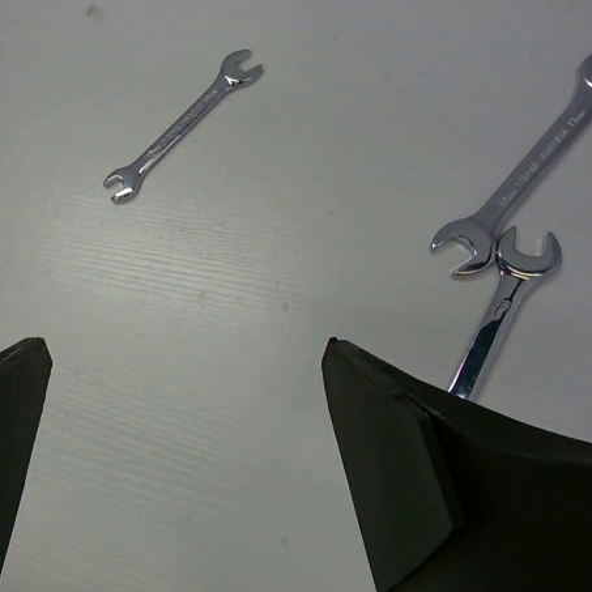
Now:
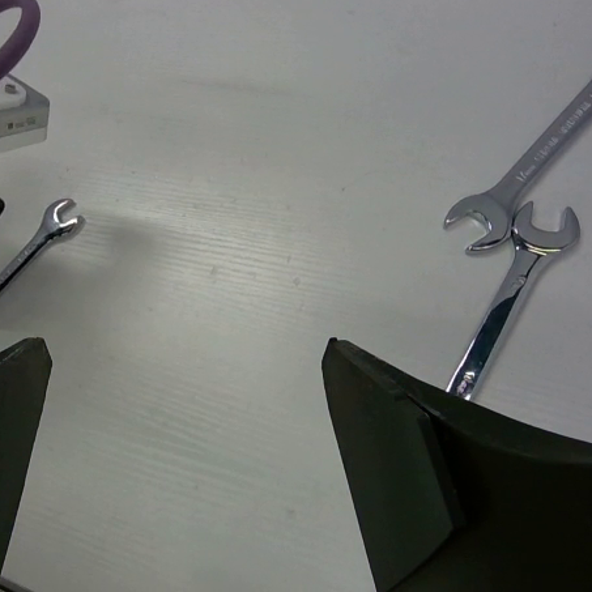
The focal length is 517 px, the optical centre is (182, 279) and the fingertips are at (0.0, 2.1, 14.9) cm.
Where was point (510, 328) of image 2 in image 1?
[497, 353]
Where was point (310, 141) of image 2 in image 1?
[297, 165]
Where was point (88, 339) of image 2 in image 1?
[73, 365]
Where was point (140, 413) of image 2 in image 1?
[128, 442]
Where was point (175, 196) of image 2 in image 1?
[162, 219]
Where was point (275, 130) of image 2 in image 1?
[262, 153]
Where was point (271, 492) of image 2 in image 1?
[264, 521]
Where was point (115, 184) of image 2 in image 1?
[100, 207]
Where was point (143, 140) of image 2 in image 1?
[128, 162]
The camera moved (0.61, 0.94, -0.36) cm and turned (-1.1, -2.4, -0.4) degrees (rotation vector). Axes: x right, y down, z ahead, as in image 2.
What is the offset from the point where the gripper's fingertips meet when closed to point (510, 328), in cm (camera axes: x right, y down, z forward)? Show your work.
Same point in image 1: (497, 353)
Lens distortion: small
With the camera's turn undone = (497, 353) rotated by (1.1, 2.4, 0.4) degrees = (526, 347)
Shift in y = 347 − 328 = 19 px
Pixels from centre = 347 − 279 = 68 px
Depth = (focal length × move down − pixels from centre × move ahead) / shift = (517 × 0.94 − 68 × (-0.36)) / 19 = (485.98 − (-24.48)) / 19 = 510.46 / 19 = 26.9 cm
Right of the camera ≈ 17.4 cm
Down from the camera ≈ 2.6 cm
From the fingertips = (right, down, depth) − fingertips = (17.4, 2.6, 26.9) − (0.0, 2.1, 14.9) = (17.4, 0.5, 12.0) cm
Between the fingers? no
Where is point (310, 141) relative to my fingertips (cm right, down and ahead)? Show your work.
Same point in image 1: (297, 165)
Lens distortion: small
With the camera's turn undone = (297, 165) rotated by (1.1, 2.4, 0.4) degrees = (321, 154)
Shift in y = 154 − 141 = 13 px
Pixels from centre = 154 − 279 = -125 px
Depth = (focal length × move down − pixels from centre × move ahead) / shift = (517 × 0.94 − (-125) × (-0.36)) / 13 = (485.98 − 45) / 13 = 440.98 / 13 = 33.9 cm
Right of the camera = (x − centre x) × depth / focal length = (310 − 182) × 33.9 / 517 = 8.4 cm
Down from the camera = (y − centre y) × depth / focal length = (141 − 279) × 33.9 / 517 = -9.0 cm
From the fingertips = (right, down, depth) − fingertips = (8.4, -9.0, 33.9) − (0.0, 2.1, 14.9) = (8.4, -11.1, 19.0) cm
Between the fingers? no
